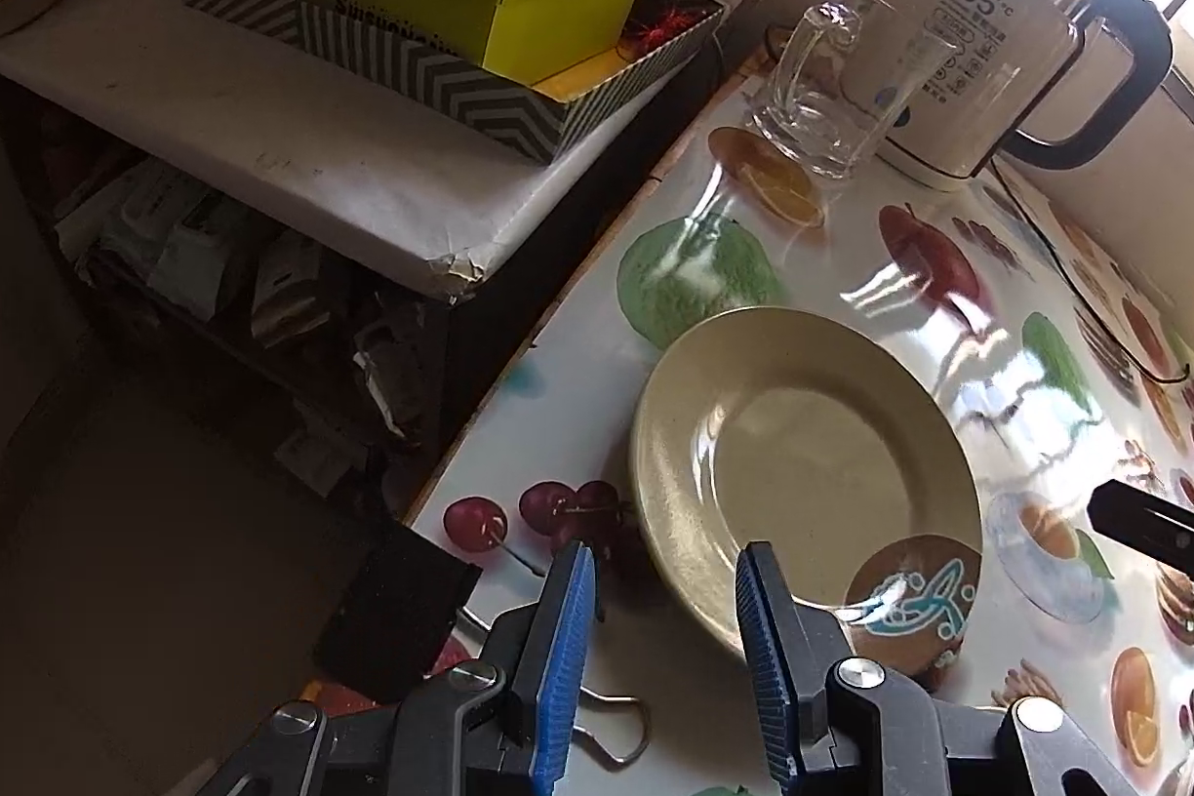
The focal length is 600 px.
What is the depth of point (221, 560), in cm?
66.2
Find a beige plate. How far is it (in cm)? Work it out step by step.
Pixel: (779, 425)
Endpoints: (727, 312), (845, 593)
Apparent size = √((845 - 727)² + (593 - 312)²) = 305 px
True size ≈ 11.1 cm
Distance from the camera = focal length × true size / apparent size = 600 × 11.1 / 305 = 21.8 cm
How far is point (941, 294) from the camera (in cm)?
32.3
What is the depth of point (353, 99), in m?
0.241
